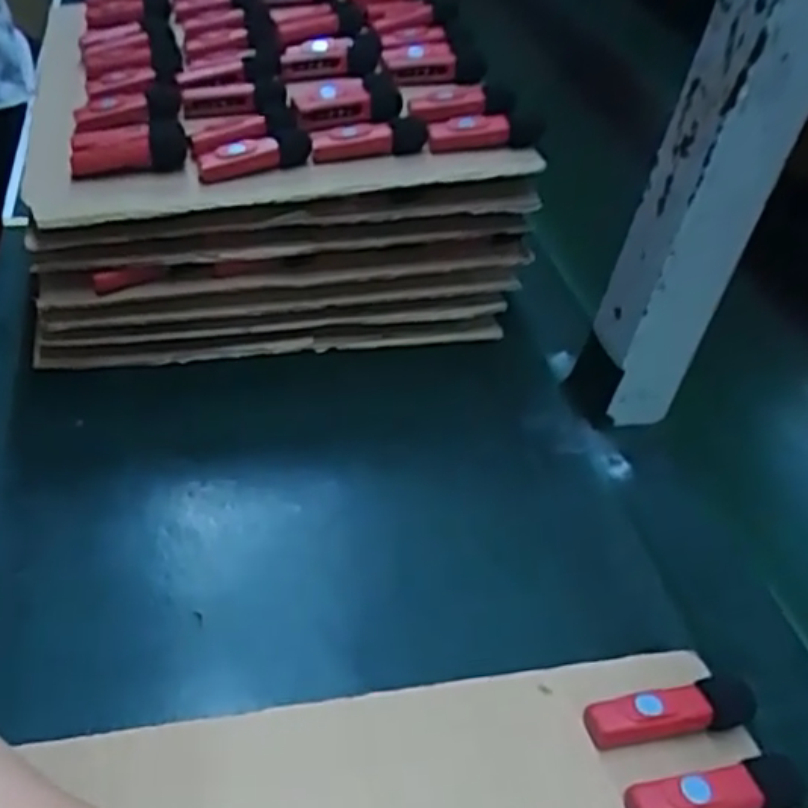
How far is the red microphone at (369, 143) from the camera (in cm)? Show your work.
Edges: (312, 146), (428, 133)
True size across the view ≈ 6.7 cm
Size in pixels = √((428 - 312)² + (146 - 133)²) = 117 px
Focal length ≈ 880 px
Depth = focal length · true size / size in pixels = 880 · 6.7 / 117 = 50.4 cm
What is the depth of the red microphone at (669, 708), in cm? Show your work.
Edges: (586, 731), (754, 697)
True size across the view ≈ 6.6 cm
Size in pixels = √((754 - 586)² + (731 - 697)²) = 171 px
Depth = focal length · true size / size in pixels = 880 · 6.6 / 171 = 34.0 cm
